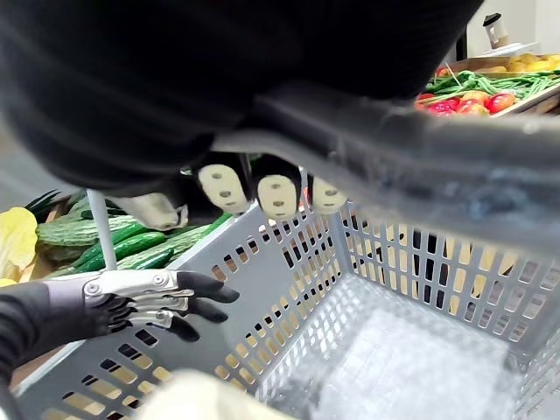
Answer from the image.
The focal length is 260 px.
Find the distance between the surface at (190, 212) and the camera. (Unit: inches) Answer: Maybe 3.8 inches.
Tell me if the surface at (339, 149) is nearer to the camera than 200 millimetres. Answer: Yep.
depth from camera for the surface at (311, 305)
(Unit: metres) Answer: Maybe 0.357 metres.
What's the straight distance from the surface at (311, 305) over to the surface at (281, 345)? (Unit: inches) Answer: The distance is about 2.6 inches.
